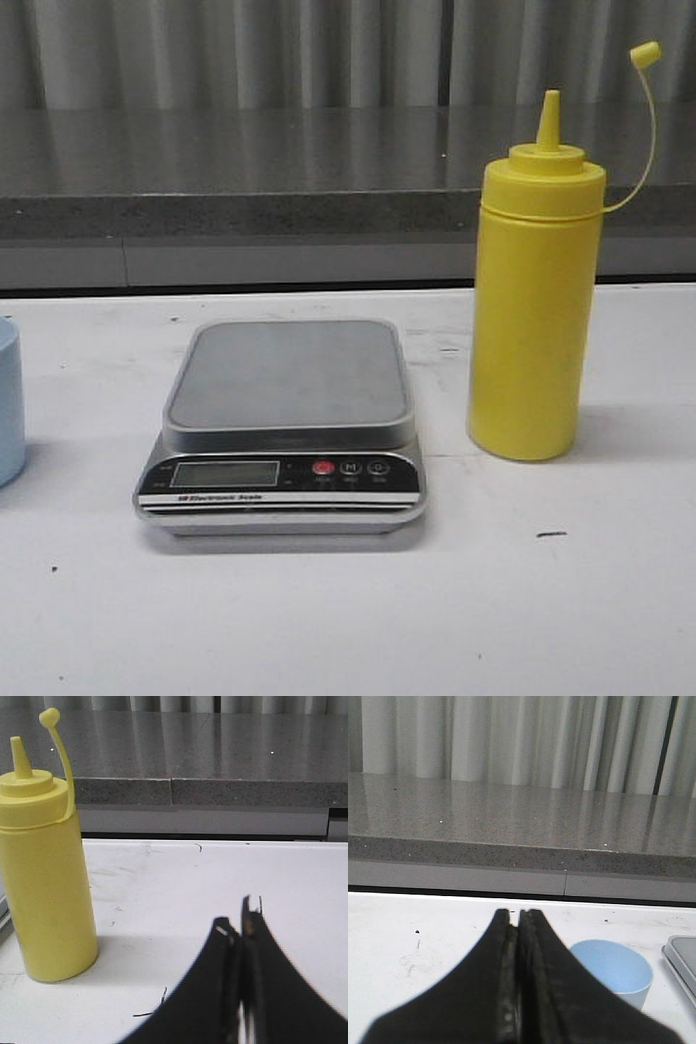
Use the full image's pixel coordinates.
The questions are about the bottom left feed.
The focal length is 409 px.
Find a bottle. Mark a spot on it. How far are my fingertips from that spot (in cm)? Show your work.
Where the fingertips would meet: pixel (241, 947), depth ≈ 11.7 cm
Bottle: pixel (42, 873), depth ≈ 30.7 cm
Forward = object depth − fingertip depth = 30.7 − 11.7 = 19.0 cm
Right of the fingertips ≈ -14.3 cm
Down from the fingertips ≈ -0.3 cm
Straight-line distance = √(forward² + right² + down²) = √(19.0² + (-14.3)² + (-0.3)²) = 23.8 cm
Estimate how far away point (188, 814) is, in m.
0.594
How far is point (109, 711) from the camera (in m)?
1.111
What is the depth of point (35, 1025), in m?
0.312
